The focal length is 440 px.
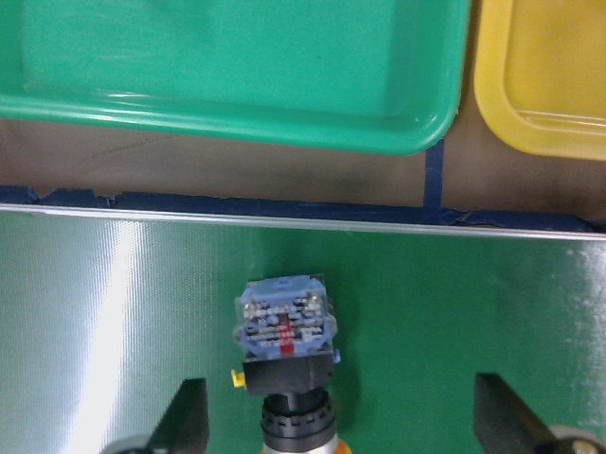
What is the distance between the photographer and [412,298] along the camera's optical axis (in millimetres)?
185

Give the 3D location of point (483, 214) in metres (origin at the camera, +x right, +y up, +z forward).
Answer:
(0.100, 0.007, 0.248)

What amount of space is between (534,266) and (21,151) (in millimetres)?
265

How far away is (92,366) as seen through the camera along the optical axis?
191 mm

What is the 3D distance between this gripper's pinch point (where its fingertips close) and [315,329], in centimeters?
2.1

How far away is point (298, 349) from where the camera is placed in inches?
6.41

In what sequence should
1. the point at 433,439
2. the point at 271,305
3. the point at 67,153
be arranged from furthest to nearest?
1. the point at 67,153
2. the point at 433,439
3. the point at 271,305

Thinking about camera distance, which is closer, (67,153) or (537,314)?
(537,314)

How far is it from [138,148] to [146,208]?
0.03 m

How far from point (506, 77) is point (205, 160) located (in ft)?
0.55

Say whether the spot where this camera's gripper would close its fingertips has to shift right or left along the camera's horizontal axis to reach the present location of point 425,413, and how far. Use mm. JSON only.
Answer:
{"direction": "right", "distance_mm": 41}

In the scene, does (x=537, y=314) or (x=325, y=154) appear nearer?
(x=537, y=314)

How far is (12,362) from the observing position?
0.19 metres

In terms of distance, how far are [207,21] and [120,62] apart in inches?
2.03

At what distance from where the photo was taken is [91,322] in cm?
18.8

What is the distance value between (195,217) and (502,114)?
0.15 m

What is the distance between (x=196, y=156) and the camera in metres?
0.24

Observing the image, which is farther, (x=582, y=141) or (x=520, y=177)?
(x=520, y=177)

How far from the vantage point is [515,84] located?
0.24 m

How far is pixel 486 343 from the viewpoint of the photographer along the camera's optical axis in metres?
0.19

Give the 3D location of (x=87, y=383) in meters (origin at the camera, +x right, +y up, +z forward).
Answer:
(-0.095, -0.068, 0.191)

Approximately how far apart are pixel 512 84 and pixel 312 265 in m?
0.15

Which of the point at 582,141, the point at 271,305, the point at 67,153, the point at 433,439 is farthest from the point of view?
the point at 67,153

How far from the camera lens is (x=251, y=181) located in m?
0.24

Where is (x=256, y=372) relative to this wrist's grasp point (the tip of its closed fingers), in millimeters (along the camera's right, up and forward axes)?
(-30, 5, 1)

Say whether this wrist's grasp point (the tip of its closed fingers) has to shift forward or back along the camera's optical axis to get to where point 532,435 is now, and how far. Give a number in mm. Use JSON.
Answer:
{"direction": "back", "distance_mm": 51}

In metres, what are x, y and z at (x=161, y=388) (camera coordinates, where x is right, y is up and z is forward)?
(-0.062, -0.070, 0.191)
